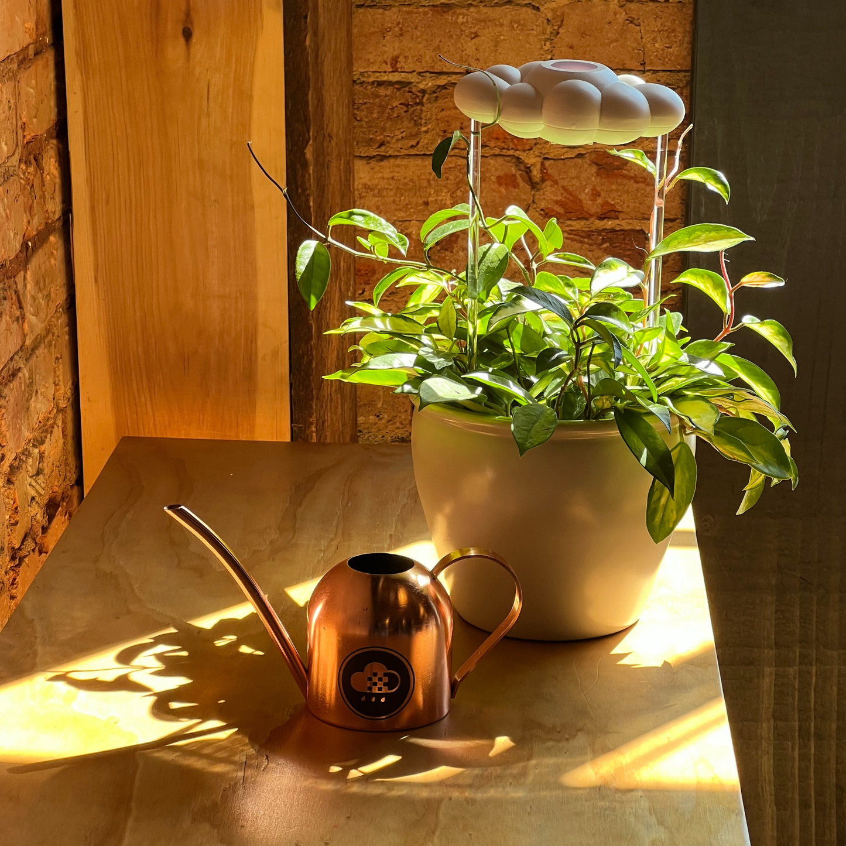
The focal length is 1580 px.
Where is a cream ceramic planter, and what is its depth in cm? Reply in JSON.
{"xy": [538, 523], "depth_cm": 117.5}
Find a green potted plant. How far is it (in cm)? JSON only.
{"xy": [557, 396], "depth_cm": 119.4}
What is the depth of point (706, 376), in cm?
118.4
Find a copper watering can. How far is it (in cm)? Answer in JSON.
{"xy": [370, 634], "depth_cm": 108.9}
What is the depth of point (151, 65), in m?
1.646
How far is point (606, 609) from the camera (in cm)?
122.1
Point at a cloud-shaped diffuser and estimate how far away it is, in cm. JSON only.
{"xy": [569, 102], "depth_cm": 114.2}
